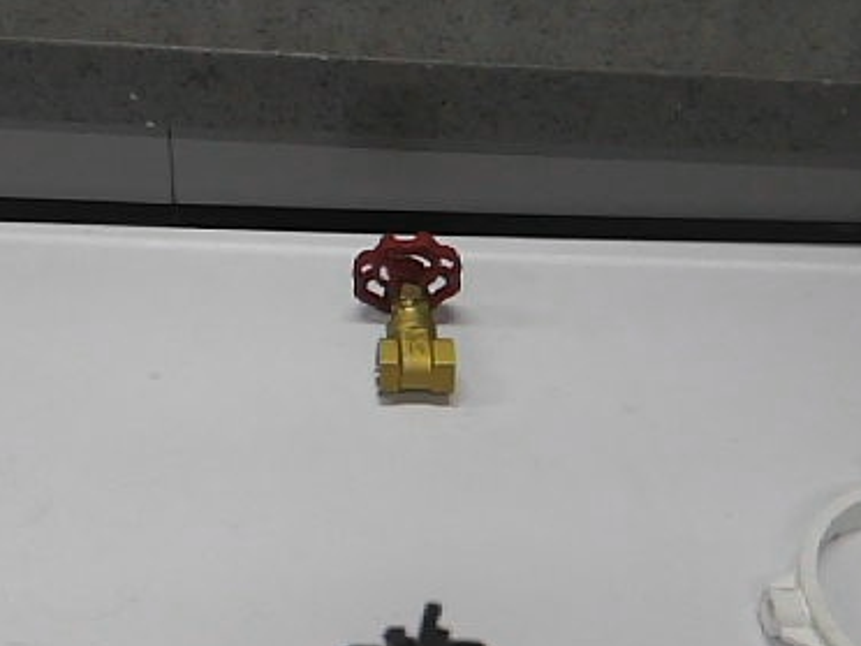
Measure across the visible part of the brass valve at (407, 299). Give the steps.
True span ≈ 7.4 cm
Opposite edges: (407, 237), (407, 392)
Span in the image = 392 - 237 = 155 px
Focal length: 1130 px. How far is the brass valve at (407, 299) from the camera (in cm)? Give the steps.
Distance from the camera = focal length · true span / span in the image = 1130 · 7.4 / 155 = 53.9 cm
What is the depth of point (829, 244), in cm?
62.5
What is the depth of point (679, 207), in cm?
60.6
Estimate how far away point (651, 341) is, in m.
0.55
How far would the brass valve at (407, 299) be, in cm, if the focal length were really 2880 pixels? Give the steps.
Distance from the camera = focal length · true span / span in the image = 2880 · 7.4 / 155 = 137.5 cm
